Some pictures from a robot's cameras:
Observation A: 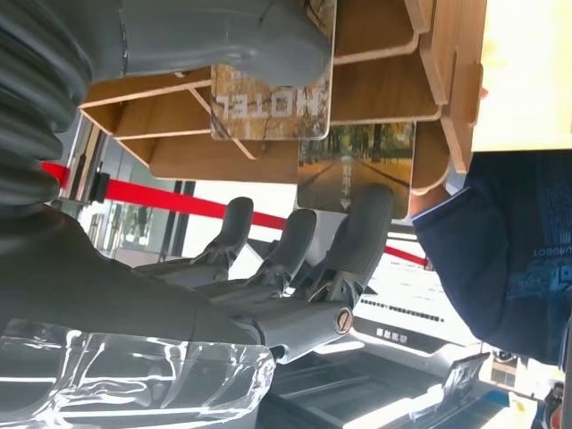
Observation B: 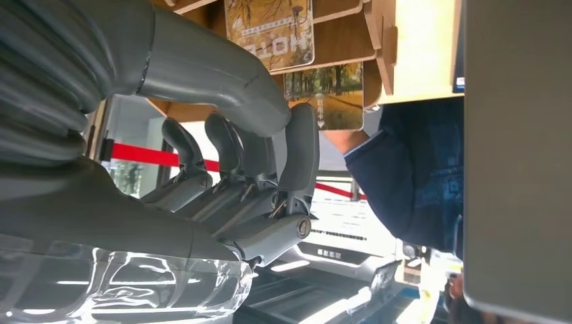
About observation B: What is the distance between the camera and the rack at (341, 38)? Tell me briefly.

Roughly 14.5 cm from the viewpoint.

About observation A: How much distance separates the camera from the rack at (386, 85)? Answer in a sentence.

It's 11.9 cm away.

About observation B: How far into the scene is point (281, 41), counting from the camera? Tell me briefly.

13.4 cm from the camera.

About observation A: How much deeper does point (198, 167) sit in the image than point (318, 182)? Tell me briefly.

Around 7.1 cm, I think.

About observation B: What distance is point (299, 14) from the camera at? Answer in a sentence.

I'd estimate 12.8 cm.

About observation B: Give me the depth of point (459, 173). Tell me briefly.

53.6 cm from the camera.

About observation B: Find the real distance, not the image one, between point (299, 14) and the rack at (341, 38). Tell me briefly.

Best guess: 2.8 cm.

